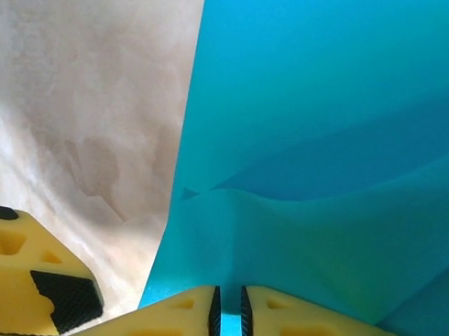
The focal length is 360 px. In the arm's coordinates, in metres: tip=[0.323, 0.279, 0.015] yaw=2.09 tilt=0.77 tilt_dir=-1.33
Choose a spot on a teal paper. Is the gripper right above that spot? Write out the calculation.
Teal paper: at (349, 176)
Going straight down, the gripper lands at: (236, 300)
Gap right in the image ≈ 0.027 m
Gap up in the image ≈ 0.039 m
Image right, in the arm's axes = (cos(yaw), sin(yaw)) = (cos(2.09), sin(2.09)) = (-0.496, 0.868)
Image up, in the arm's axes = (-sin(yaw), cos(yaw)) = (-0.868, -0.496)
Move = gap right × image right + gap up × image up = 0.027 × (-0.496, 0.868) + 0.039 × (-0.868, -0.496) = (-0.047, 0.004) m
Goal = tip + move = (0.323, 0.279) + (-0.047, 0.004) = (0.276, 0.283) m
Distance to move = √((-0.047)² + 0.004²) = 0.047 m
Lined up (within 0.02 m)? 0.047 ≥ 0.02, so no
